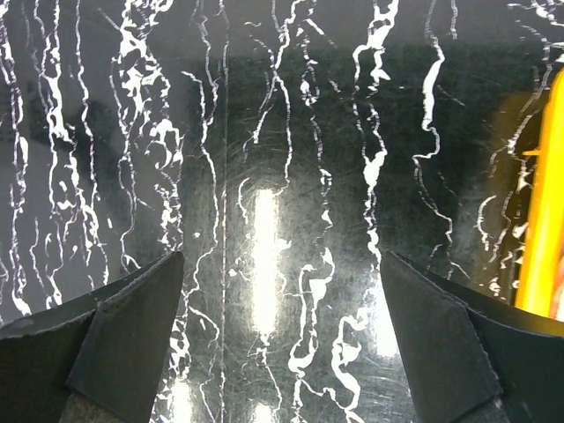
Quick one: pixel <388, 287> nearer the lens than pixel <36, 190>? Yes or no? yes
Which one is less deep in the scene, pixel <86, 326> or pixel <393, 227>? pixel <86, 326>
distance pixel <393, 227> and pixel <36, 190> 0.376m
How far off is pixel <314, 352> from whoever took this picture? 0.305m
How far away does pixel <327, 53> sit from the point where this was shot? 0.264m
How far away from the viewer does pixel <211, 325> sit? 0.333m
